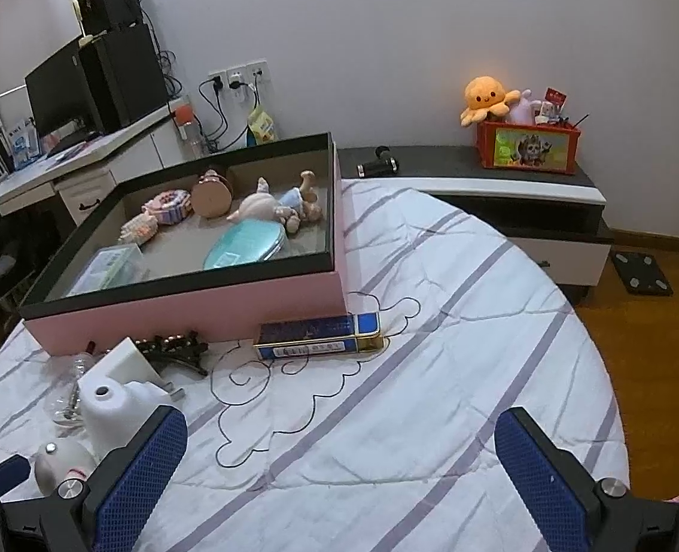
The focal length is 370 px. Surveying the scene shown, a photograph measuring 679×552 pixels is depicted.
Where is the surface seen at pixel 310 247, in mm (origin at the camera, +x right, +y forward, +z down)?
(-25, 311, -24)

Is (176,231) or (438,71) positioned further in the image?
(438,71)

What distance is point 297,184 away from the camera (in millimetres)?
409

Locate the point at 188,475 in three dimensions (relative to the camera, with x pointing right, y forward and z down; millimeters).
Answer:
(-84, 170, 108)

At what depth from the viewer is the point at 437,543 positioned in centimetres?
12.7

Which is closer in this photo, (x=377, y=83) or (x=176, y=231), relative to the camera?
(x=176, y=231)

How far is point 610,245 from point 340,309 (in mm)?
1134

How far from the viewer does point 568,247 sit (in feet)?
3.258

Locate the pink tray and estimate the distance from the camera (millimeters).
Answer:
(201,309), 227 millimeters

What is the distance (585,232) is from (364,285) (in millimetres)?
1032

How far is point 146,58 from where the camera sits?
1.074 metres

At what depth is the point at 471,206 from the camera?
3.363 ft

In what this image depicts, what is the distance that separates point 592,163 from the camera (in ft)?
3.805

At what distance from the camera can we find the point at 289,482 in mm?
162

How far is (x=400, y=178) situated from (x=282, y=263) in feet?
3.083

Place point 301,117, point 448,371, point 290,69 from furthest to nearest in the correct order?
point 301,117
point 290,69
point 448,371

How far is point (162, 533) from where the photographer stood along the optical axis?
0.142 metres

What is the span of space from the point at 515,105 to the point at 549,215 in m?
0.356
